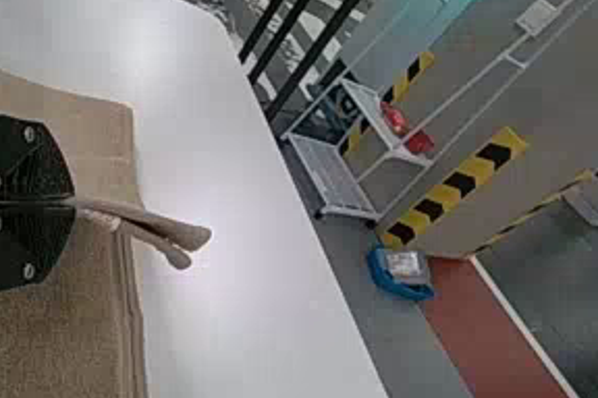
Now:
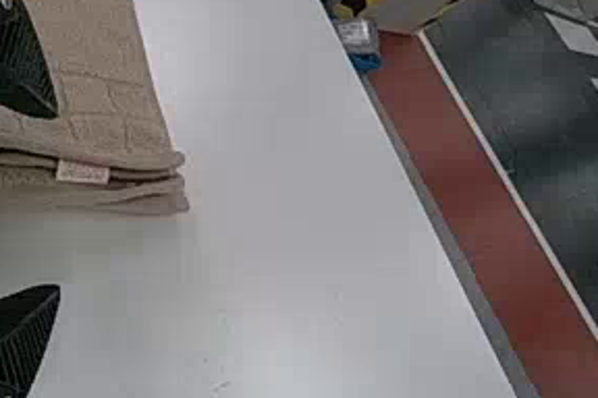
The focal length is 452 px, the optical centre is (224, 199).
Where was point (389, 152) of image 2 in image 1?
out of view
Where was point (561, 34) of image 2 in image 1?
out of view
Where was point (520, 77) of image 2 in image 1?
[589, 303]
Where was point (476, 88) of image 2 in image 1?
[541, 316]
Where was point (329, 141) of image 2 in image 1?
out of view
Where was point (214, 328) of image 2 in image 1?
out of view
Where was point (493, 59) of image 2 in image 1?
[554, 282]
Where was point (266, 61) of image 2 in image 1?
out of view
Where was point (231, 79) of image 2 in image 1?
out of view
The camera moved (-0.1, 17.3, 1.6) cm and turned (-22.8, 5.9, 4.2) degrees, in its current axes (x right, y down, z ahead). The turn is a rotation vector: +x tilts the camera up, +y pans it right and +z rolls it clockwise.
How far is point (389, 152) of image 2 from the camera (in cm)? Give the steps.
In image 1: out of view, so can't triangulate
Estimated depth ~ 43.1 cm
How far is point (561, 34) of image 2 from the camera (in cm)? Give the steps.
In image 1: out of view, so can't triangulate
Estimated depth ~ 548.4 cm
